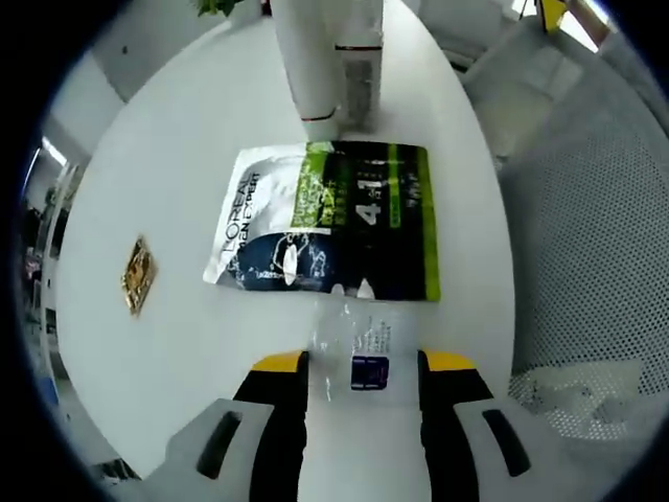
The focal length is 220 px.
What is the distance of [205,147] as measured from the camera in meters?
0.17

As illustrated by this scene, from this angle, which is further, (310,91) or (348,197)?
(348,197)

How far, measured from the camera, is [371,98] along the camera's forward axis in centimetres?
12.5

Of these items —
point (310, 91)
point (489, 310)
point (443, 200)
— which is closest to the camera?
point (310, 91)

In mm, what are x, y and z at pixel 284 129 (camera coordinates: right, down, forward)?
(-65, -118, 170)

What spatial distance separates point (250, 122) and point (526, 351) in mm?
329

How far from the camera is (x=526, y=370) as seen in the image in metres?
0.12

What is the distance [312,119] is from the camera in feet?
0.43

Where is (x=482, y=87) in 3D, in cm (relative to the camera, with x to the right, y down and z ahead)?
(15.3, -20.6, 17.3)

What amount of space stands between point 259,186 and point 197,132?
0.515 feet

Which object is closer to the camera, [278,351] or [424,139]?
[278,351]

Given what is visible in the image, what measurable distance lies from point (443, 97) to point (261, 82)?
22.6 centimetres

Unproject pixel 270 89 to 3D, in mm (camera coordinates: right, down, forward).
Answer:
(-102, -203, 194)

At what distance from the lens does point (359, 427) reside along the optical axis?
11.1 centimetres

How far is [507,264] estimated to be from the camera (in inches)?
5.27

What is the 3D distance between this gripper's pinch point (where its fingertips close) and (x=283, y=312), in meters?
0.05

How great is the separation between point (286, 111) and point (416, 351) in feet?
0.77

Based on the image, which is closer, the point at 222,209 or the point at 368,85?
the point at 368,85

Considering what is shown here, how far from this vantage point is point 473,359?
120 millimetres

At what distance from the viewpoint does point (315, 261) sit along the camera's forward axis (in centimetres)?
13.6

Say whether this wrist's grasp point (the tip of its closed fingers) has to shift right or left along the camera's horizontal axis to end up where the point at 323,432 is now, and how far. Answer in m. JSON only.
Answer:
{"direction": "left", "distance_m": 0.018}

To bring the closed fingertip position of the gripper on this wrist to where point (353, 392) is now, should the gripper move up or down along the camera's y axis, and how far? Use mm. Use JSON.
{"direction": "down", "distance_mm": 31}

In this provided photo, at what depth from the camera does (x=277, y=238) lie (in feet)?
0.46

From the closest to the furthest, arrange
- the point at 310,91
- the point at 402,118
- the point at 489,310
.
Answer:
1. the point at 310,91
2. the point at 489,310
3. the point at 402,118

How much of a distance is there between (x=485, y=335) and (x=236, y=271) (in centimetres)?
17.4

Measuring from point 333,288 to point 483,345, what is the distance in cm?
10.6

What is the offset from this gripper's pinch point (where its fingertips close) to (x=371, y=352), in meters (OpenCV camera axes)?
(0.012, 0.006, 0.000)
